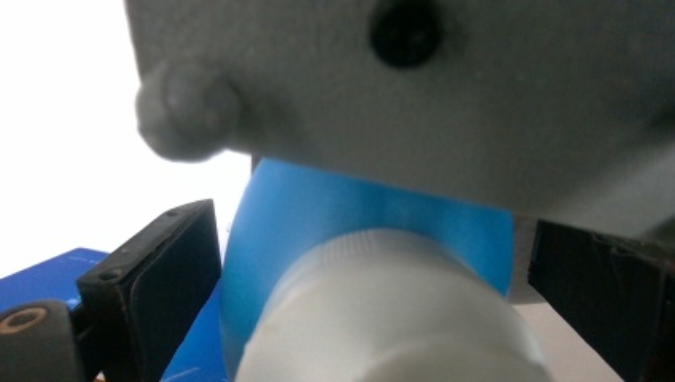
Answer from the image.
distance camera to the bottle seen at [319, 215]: 9 cm.
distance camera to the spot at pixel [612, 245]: 7 cm.
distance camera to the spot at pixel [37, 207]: 37 cm.
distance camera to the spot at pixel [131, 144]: 36 cm.
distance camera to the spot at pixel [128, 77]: 34 cm.
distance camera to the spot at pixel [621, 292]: 7 cm.
